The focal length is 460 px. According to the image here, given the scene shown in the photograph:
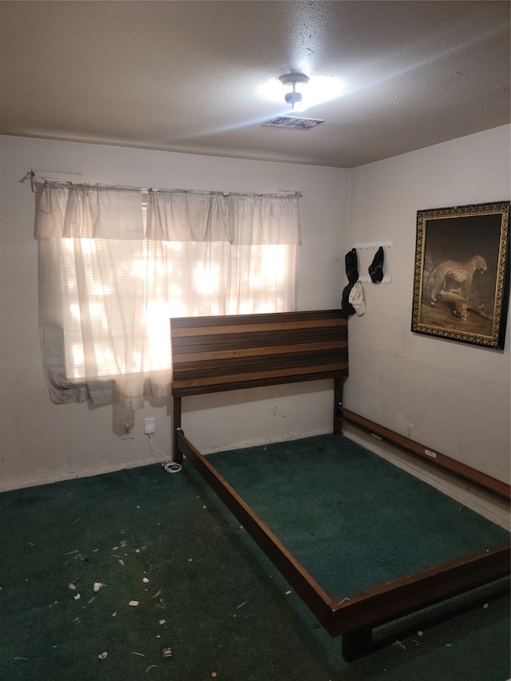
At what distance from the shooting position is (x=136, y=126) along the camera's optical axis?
9.59ft

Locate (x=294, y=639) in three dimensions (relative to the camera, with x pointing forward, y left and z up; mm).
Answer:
(2154, -183, -1410)

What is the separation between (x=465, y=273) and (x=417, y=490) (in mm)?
1690

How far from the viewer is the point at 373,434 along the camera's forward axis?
4039mm

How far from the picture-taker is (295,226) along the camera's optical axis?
412cm

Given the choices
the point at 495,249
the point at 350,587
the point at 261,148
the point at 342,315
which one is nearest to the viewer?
the point at 350,587

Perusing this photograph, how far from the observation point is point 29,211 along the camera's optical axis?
10.8 ft

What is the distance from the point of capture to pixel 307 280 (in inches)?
172

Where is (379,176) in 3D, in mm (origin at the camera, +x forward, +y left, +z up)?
(3982, -1084, 1436)

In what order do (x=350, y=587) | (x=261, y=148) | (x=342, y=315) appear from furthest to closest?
(x=342, y=315), (x=261, y=148), (x=350, y=587)

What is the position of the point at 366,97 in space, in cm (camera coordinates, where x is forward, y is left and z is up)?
(234, -57, 124)

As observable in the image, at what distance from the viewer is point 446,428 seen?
3.47 m

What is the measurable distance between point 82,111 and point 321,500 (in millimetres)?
3010

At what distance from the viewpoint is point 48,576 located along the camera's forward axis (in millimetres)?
2561

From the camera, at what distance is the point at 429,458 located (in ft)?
11.4

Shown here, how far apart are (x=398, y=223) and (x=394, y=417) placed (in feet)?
5.48

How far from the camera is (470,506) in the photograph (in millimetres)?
3311

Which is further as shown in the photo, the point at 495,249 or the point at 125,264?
the point at 125,264

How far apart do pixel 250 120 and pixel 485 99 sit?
1.30 metres

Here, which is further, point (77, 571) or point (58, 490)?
point (58, 490)

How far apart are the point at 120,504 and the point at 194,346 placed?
1326 millimetres

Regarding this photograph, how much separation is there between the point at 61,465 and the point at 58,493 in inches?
10.4

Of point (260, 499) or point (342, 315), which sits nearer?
point (260, 499)
